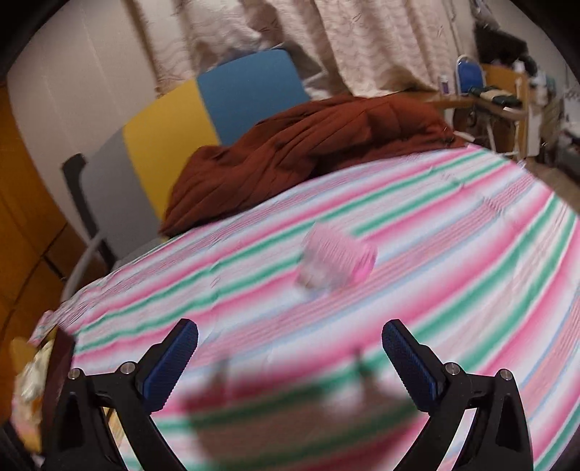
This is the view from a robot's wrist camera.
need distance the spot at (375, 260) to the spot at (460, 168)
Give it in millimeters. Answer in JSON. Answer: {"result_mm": 241}
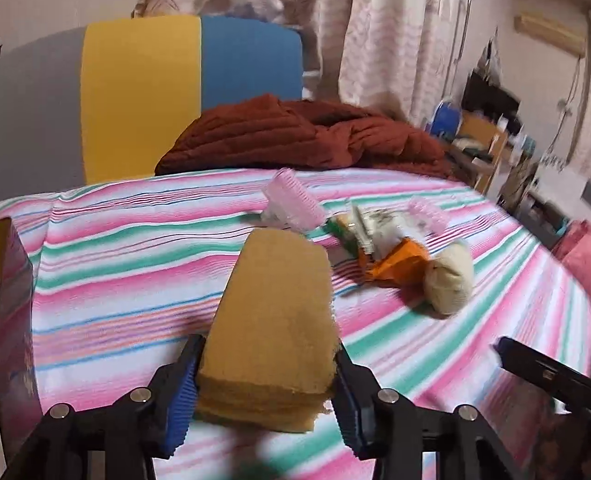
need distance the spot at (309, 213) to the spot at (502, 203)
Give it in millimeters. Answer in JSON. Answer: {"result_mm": 2534}
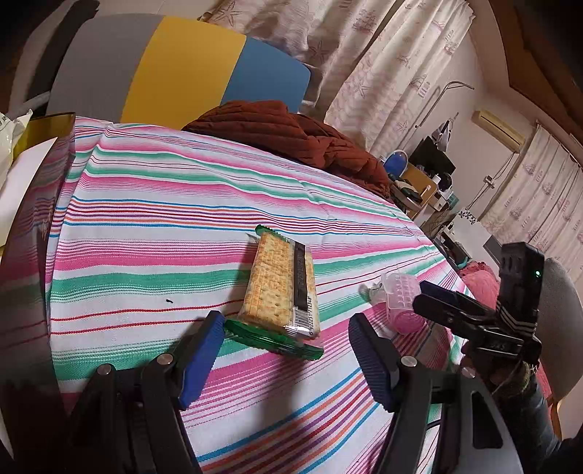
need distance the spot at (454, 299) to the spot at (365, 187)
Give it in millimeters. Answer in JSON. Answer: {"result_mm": 521}
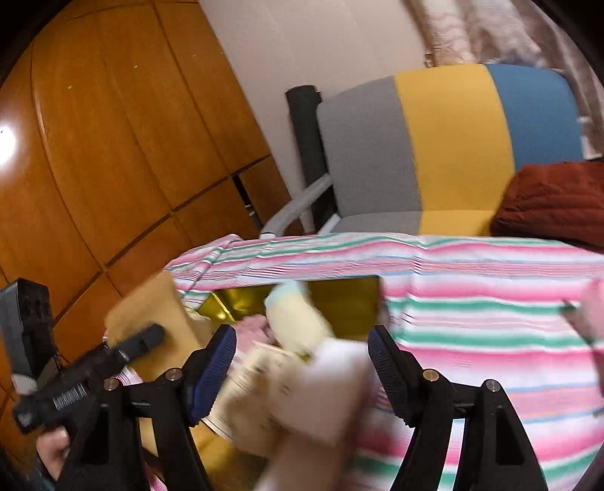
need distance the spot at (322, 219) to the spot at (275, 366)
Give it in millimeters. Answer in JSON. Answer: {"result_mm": 1003}
